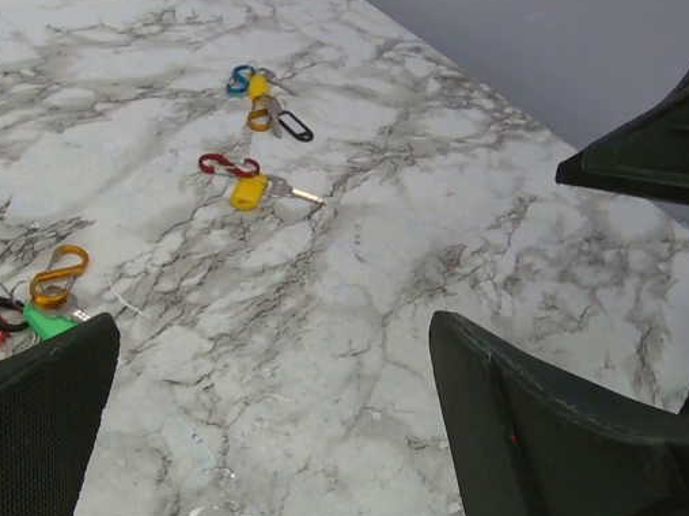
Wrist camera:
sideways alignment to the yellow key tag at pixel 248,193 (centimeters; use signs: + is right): -3
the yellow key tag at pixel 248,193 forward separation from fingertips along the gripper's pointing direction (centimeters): 23
